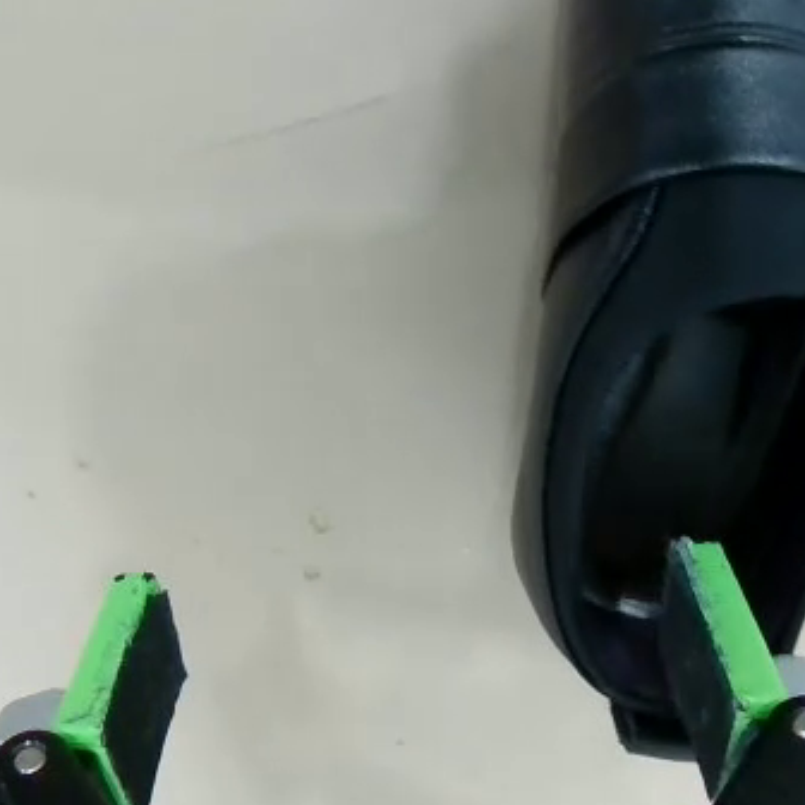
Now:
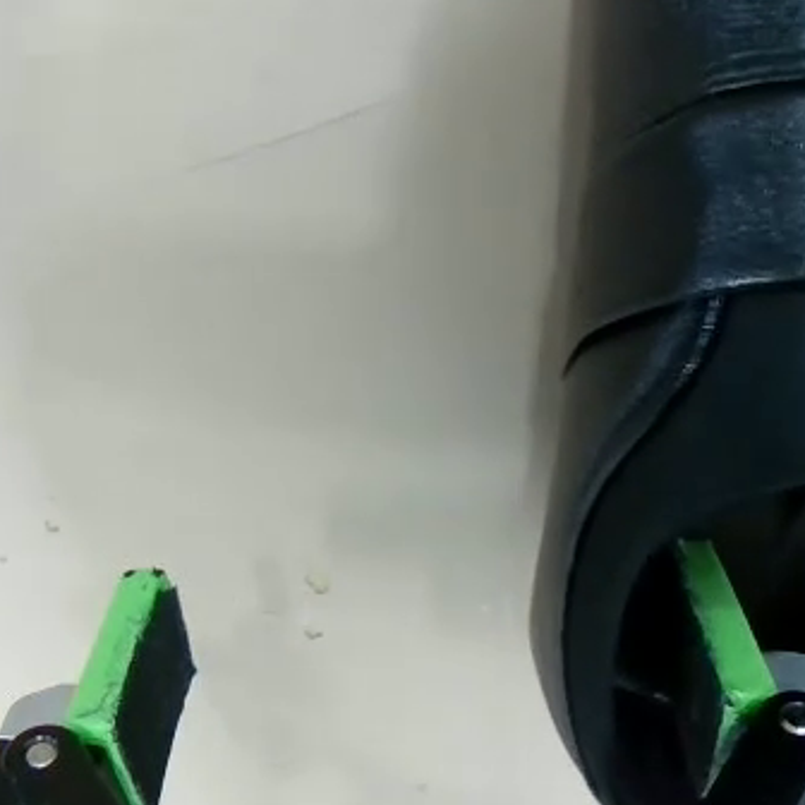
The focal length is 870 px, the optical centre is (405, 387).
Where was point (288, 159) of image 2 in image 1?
[322, 133]
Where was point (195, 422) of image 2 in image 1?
[222, 363]
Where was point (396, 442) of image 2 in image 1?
[395, 385]
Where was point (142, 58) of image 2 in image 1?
[209, 44]
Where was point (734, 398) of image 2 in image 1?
[662, 253]
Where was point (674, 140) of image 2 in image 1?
[623, 87]
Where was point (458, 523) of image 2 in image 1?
[445, 465]
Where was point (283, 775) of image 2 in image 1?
[269, 728]
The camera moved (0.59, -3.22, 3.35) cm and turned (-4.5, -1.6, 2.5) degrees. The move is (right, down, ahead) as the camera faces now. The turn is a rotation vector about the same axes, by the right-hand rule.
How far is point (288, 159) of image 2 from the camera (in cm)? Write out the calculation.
Match in image 1: (322, 133)
Lens distortion: small
Without the rotation = (322, 133) rotated by (4.5, 1.6, -2.5) degrees = (332, 61)
Shift in y = 61 - 159 = -98 px
Pixels from centre = 61 - 387 = -326 px
Depth = (focal length × move down - pixels from centre × move ahead) / shift = (870 × (-3.22) - (-326) × 3.35) / (-98) = (-2801.4 - (-1092.1)) / (-98) = -1709.3 / (-98) = 17.4 cm
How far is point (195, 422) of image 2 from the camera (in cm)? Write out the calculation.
Match in image 1: (222, 363)
Lens distortion: small
Without the rotation = (222, 363) rotated by (4.5, 1.6, -2.5) degrees = (244, 302)
Shift in y = 302 - 422 = -120 px
Pixels from centre = 302 - 387 = -85 px
Depth = (focal length × move down - pixels from centre × move ahead) / shift = (870 × (-3.22) - (-85) × 3.35) / (-120) = (-2801.4 - (-284.75)) / (-120) = -2516.65 / (-120) = 21.0 cm
